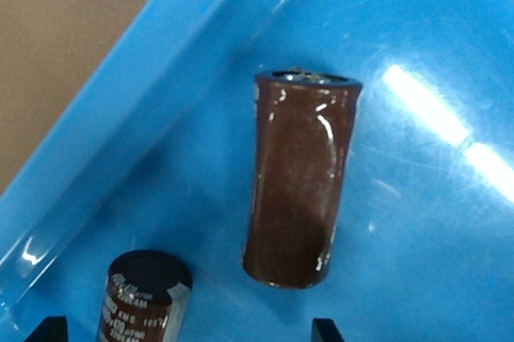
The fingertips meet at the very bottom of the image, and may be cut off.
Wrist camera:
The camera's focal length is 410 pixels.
1. Test item: indicate whether the brown capacitor located at (305, 110) is located left or right of the gripper.
A: right
B: left
A
2. so is the electrolytic capacitor located at (149, 281) left of the tool tip or what
A: No
B: Yes
B
3. The blue tray located at (433, 14), left or right of the fingertips, and how much?
A: left by 73 millimeters
B: right by 73 millimeters
B
4. The blue tray located at (433, 14) — depth?
A: 75 millimeters
B: 118 millimeters
C: 30 millimeters
D: 48 millimeters
B
5. Robot, how far up or down in your own frame do you need to shift to line up with the brown capacitor located at (305, 110)?
A: down by 86 millimeters
B: up by 86 millimeters
B
